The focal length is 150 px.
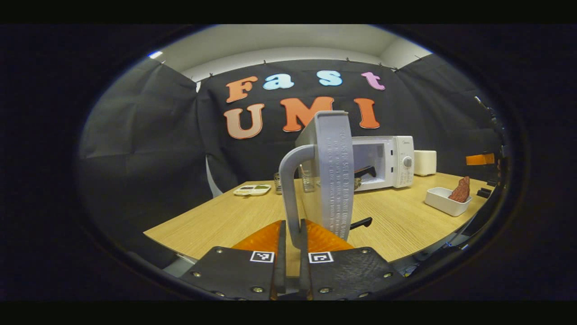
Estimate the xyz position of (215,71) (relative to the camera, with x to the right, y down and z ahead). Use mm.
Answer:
(-800, -1152, 1094)

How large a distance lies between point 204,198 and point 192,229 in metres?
0.882

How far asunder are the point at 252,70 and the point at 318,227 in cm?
137.1

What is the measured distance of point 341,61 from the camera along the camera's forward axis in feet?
2.902

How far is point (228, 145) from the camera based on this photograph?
1073 millimetres

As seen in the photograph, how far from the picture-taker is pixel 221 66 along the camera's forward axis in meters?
1.095

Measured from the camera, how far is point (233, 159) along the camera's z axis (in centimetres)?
109.5

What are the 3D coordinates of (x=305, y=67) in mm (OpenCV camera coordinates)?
(139, -927, 936)

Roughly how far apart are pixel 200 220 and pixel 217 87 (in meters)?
1.249

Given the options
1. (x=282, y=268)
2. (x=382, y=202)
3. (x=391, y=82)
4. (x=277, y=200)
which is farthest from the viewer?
(x=391, y=82)

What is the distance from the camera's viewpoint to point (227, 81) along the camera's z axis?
39.31 inches

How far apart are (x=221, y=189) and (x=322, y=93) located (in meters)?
1.235

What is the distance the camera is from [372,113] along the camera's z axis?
88.8 centimetres

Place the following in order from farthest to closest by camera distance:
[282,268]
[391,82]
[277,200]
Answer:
[391,82] → [277,200] → [282,268]

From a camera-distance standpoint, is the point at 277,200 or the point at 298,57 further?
the point at 298,57

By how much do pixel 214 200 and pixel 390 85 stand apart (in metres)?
1.560

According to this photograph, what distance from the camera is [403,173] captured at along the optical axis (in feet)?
1.349

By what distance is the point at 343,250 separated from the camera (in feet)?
0.230

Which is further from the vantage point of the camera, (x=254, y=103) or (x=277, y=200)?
(x=254, y=103)

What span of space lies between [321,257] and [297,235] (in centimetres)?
6.7

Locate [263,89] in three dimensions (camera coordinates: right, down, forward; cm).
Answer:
(-19.9, -68.2, 97.9)

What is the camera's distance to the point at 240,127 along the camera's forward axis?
3.396ft

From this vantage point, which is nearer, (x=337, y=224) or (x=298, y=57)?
(x=337, y=224)
